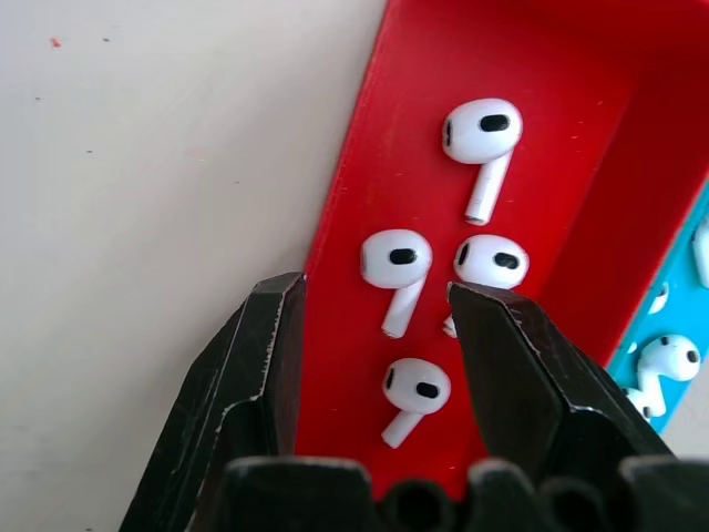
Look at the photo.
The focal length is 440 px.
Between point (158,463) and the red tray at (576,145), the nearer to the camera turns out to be point (158,463).
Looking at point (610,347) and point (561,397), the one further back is point (610,347).
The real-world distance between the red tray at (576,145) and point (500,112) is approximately 3.1 cm.
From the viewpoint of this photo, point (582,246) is 11.8 cm away.
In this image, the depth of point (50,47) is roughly 9.3 cm.
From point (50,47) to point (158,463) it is 9.0 cm.
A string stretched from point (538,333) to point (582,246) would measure 5.8 cm.
